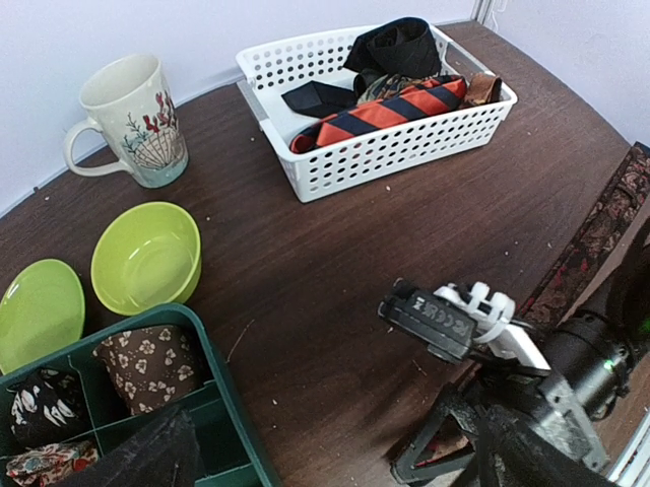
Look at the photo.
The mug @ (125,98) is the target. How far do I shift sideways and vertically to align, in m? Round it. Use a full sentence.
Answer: Relative to where the gripper currently aims, the mug @ (125,98) lies 0.19m to the left and 0.11m up.
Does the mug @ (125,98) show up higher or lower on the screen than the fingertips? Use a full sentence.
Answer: The mug @ (125,98) is higher in the frame.
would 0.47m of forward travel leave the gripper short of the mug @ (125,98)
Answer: no
